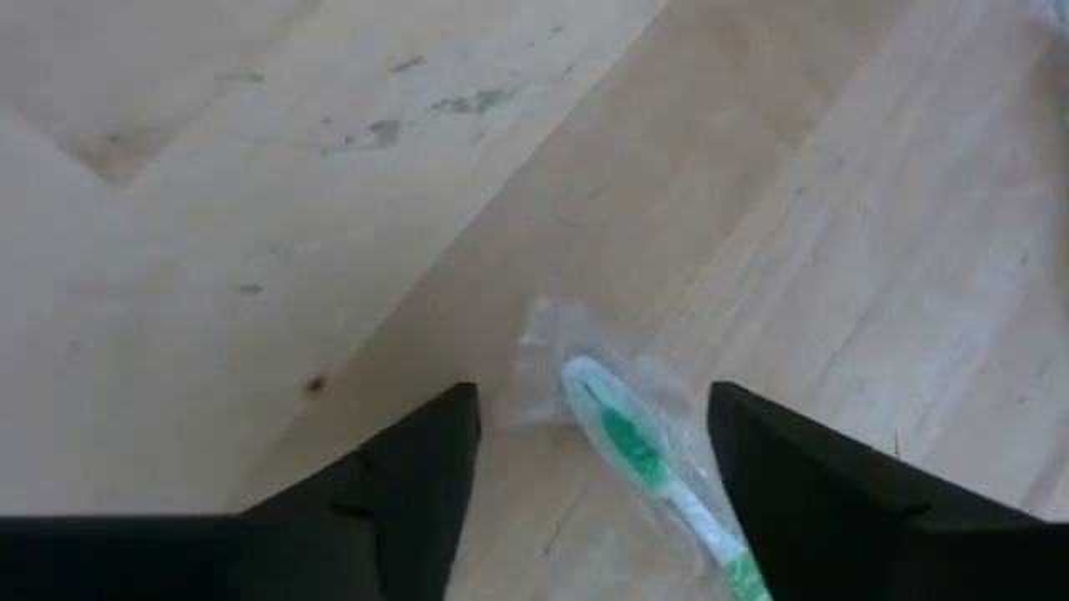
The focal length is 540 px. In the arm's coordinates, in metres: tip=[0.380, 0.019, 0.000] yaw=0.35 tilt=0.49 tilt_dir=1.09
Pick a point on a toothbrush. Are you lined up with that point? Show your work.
Toothbrush: at (603, 401)
Spot straight below the gripper: (588, 399)
Offset right in the image ≈ 0.002 m
Offset up in the image ≈ -0.001 m
Image right, in the arm's axes = (cos(yaw), sin(yaw)) = (cos(0.35), sin(0.35)) = (0.939, 0.343)
Image up, in the arm's axes = (-sin(yaw), cos(yaw)) = (-0.343, 0.939)
Move = offset right × image right + offset up × image up = 0.002 × (0.939, 0.343) + (-0.001) × (-0.343, 0.939) = (0.002, 0.000) m
Target = tip + move = (0.380, 0.019) + (0.002, 0.000) = (0.382, 0.019) m
Distance to move = √(0.002² + 0.000²) = 0.002 m
Lined up (within 0.02 m)? 0.002 < 0.02, so yes
